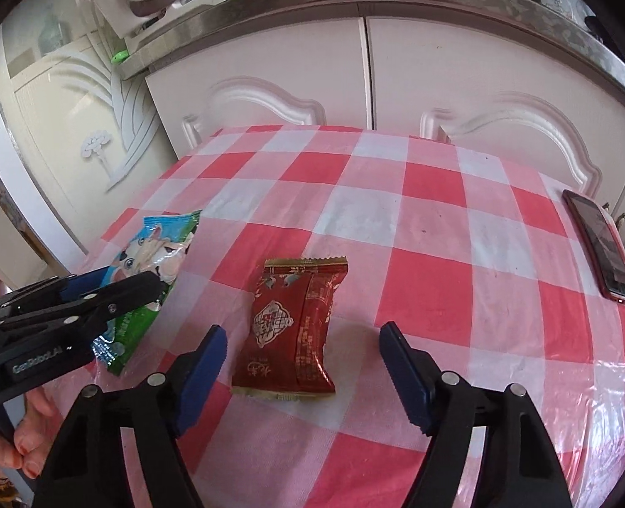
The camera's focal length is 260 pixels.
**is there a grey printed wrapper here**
no

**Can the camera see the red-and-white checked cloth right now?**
yes

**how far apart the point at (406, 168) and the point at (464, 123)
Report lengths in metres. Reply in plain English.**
About 0.121 meters, straight-line.

